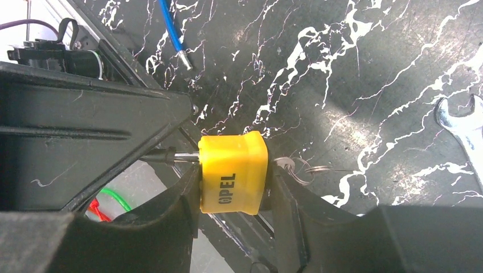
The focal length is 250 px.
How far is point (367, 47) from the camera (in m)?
0.246
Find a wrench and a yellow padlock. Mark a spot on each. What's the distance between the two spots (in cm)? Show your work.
Wrench: at (463, 126), depth ≈ 21.8 cm
Yellow padlock: at (233, 154), depth ≈ 12.7 cm
Offset across the image ≈ 20.3 cm
Depth offset = 21.8 - 12.7 = 9.1 cm
Total distance = √(offset across the image² + depth offset²) = √(20.3² + 9.1²) = 22.2 cm
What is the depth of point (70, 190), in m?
0.109
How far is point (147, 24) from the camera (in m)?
0.402
